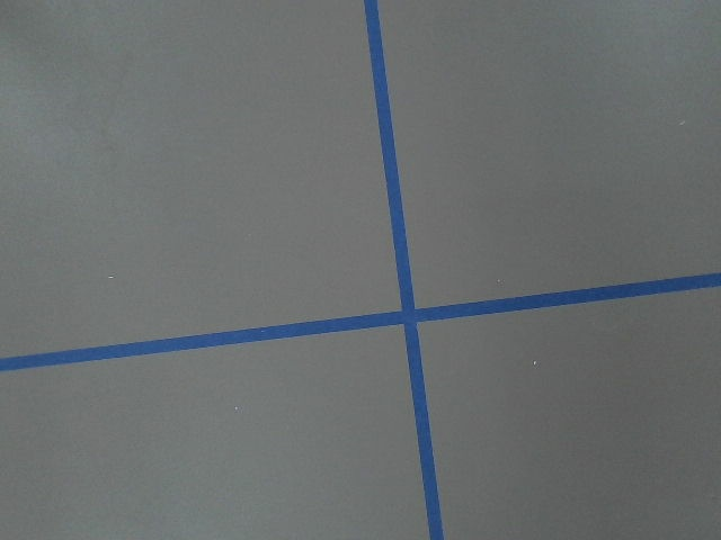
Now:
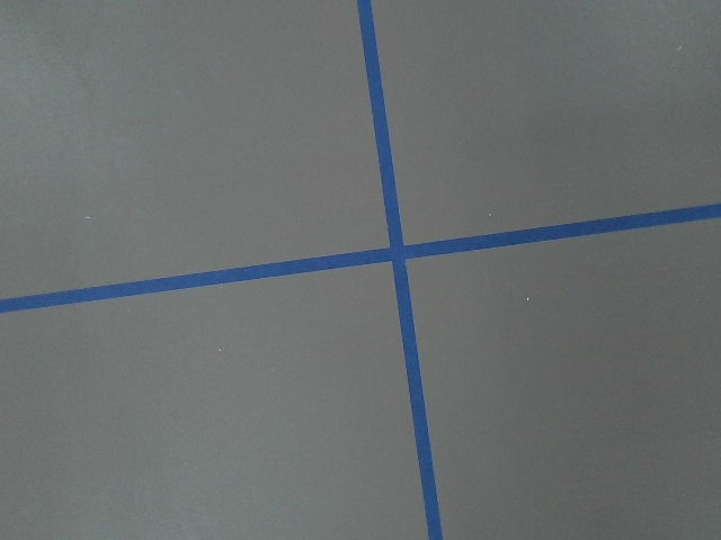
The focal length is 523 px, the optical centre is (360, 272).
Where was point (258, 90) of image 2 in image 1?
[277, 158]
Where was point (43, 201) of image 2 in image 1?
[67, 261]
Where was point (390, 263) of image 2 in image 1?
[402, 326]
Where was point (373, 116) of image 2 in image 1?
[387, 184]
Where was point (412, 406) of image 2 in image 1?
[422, 465]
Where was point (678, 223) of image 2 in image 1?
[680, 291]
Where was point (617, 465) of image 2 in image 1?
[621, 524]
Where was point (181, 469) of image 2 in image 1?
[197, 523]
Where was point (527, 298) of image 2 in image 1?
[534, 362]
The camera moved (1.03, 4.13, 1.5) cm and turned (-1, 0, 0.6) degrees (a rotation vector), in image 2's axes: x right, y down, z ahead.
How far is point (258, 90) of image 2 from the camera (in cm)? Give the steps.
In image 1: (277, 158)
Lens distortion: small
Corrected for the turn = (277, 158) rotated by (1, 0, -0.6) degrees = (275, 149)
Disparity in y = 149 - 90 = 59 px
Pixels from centre = 149 - 272 = -123 px
Depth = (focal length * move down - pixels from centre * move ahead) / disparity = (523 * 4.13 - (-123) * 1.5) / 59 = (2159.99 - (-184.5)) / 59 = 2344.49 / 59 = 39.7 cm
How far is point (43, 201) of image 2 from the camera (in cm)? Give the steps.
In image 1: (67, 261)
Lens distortion: small
Corrected for the turn = (67, 261) rotated by (1, 0, -0.6) degrees = (67, 255)
Disparity in y = 255 - 201 = 54 px
Pixels from centre = 255 - 272 = -17 px
Depth = (focal length * move down - pixels from centre * move ahead) / disparity = (523 * 4.13 - (-17) * 1.5) / 54 = (2159.99 - (-25.5)) / 54 = 2185.49 / 54 = 40.5 cm
